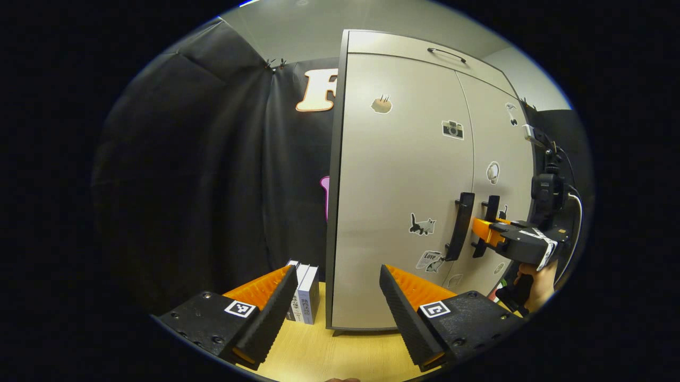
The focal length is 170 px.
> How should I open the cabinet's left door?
Grip its long black vertical handle near the right edge of the door and pull it gently outward.
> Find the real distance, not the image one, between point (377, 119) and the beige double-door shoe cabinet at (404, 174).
11.7 centimetres.
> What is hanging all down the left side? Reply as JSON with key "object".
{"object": "black curtain"}
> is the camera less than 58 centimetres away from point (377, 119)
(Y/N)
Y.
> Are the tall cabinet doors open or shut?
Shut
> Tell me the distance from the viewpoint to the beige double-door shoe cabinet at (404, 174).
26.8 centimetres.
